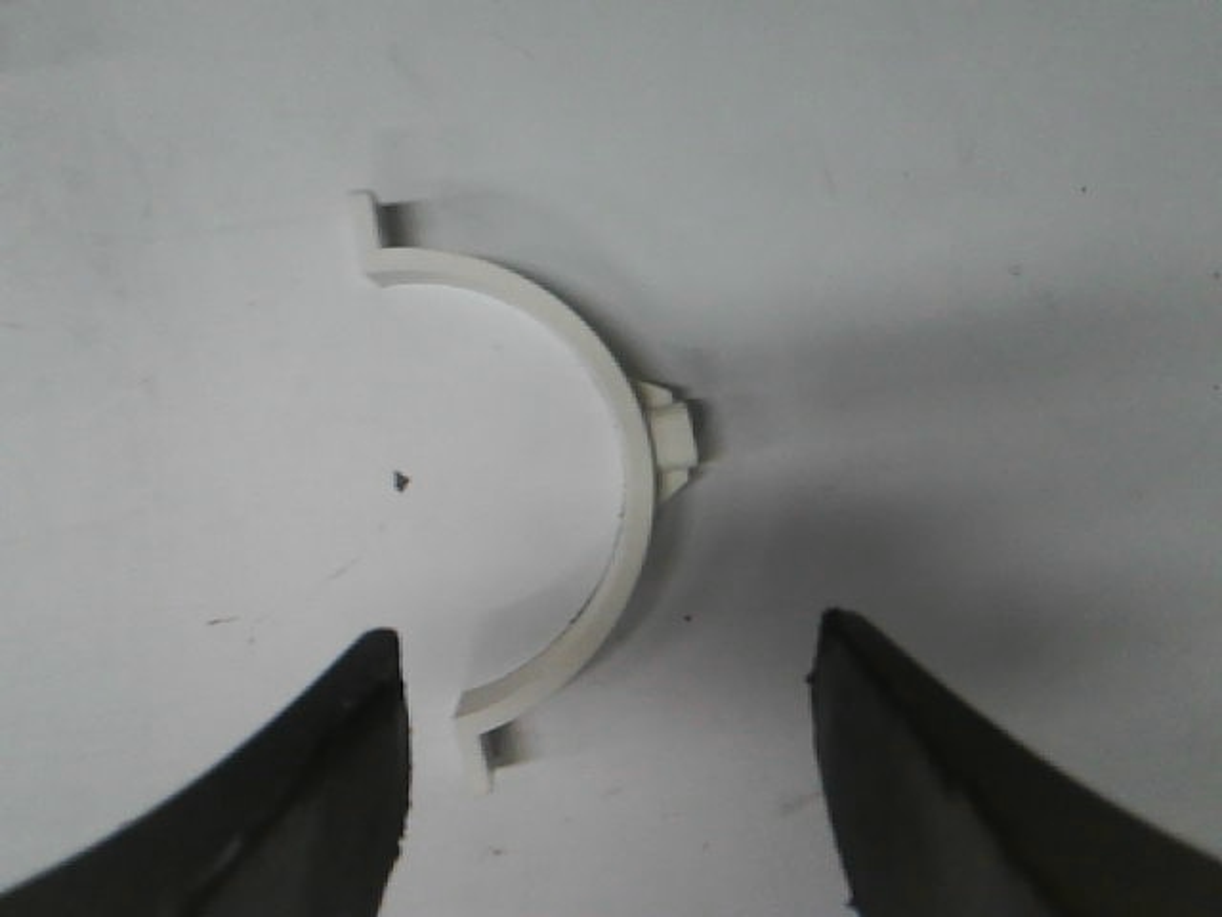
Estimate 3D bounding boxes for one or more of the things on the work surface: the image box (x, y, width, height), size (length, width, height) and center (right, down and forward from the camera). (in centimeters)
white curved plastic part: [349, 191, 350, 602], [15.0, 7.4, 2.2], [-1.6, 0.1, 24.4] cm

